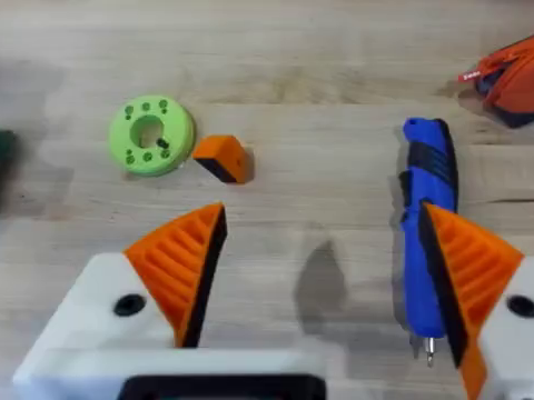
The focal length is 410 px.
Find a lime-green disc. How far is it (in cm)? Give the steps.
Position in the image: (151, 135)
Edge pixels: (109, 135), (194, 135)
Size in the image = 194 - 109 = 85 px
Physical size ≈ 9.0 cm
Depth = focal length × physical size / size in the image = 410 × 9.0 / 85 = 43.4 cm
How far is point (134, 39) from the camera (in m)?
0.481
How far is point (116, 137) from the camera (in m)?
0.432
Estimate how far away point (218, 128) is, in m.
0.447
